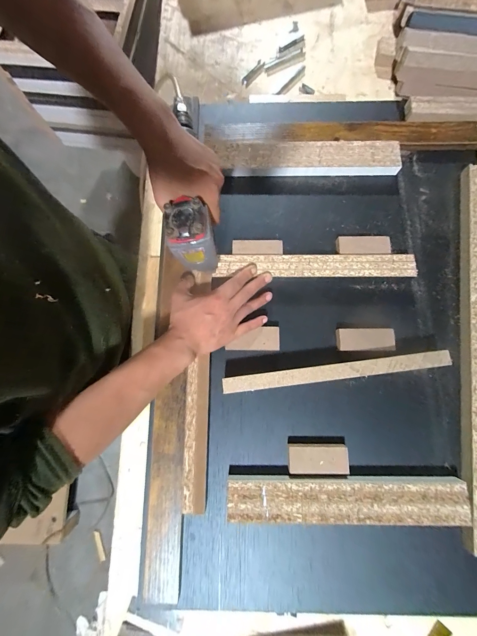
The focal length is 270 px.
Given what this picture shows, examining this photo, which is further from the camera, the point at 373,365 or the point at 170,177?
the point at 373,365

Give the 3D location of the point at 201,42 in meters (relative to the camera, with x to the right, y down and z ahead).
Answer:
(-0.077, -0.565, 0.560)

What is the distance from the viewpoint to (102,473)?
1202 millimetres

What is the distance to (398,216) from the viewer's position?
17.88 inches

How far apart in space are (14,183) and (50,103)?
958 millimetres

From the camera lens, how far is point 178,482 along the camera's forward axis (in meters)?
0.37

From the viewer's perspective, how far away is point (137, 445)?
41.0 centimetres

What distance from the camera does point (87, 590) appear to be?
3.628 feet

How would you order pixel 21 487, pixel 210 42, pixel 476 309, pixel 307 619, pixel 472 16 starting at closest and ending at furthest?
pixel 21 487 → pixel 307 619 → pixel 476 309 → pixel 472 16 → pixel 210 42

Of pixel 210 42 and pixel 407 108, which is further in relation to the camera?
pixel 210 42

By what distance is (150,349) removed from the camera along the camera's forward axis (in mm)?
330

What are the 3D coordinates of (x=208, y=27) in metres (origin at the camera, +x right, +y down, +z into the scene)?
(-0.064, -0.622, 0.585)

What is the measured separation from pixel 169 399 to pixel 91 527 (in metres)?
1.16

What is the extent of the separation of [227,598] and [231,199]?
57.5 centimetres

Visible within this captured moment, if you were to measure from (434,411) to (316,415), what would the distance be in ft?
0.55

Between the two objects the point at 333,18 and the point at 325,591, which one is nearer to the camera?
the point at 325,591

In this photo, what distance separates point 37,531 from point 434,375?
1460 millimetres

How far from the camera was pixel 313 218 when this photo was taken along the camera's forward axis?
1.511 ft

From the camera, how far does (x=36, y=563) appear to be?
117.0cm

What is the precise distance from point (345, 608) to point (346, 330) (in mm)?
360

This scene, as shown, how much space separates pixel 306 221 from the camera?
45.9 cm

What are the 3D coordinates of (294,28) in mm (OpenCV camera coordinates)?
(117, -598, 565)

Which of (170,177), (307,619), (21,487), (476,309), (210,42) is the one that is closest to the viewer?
(21,487)
